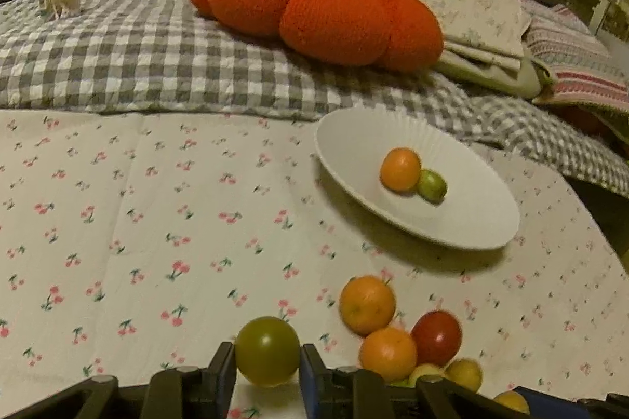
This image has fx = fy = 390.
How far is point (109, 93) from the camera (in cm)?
35.3
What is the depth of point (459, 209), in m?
0.345
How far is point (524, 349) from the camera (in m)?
0.251
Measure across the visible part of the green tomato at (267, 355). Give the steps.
Real size ≈ 2.9 cm
Endpoints: (267, 316), (267, 387)
Size in the image = 387 - 316 = 71 px
